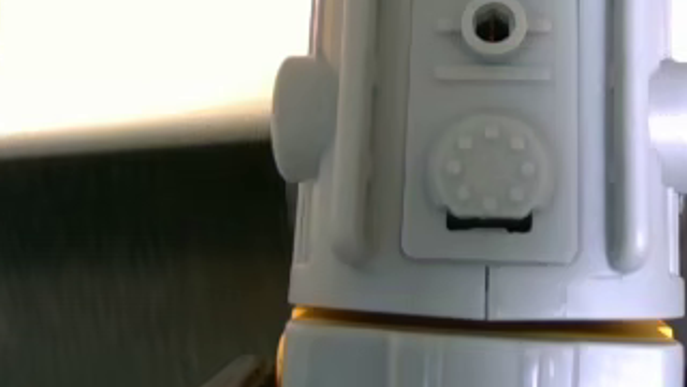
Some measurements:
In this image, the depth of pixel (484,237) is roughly 0.074 m.
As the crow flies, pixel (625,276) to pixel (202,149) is 0.254 m.
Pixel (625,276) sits 0.072 m from the camera.
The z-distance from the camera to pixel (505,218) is 0.073 m.
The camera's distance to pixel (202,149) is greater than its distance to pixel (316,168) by 0.225 m.
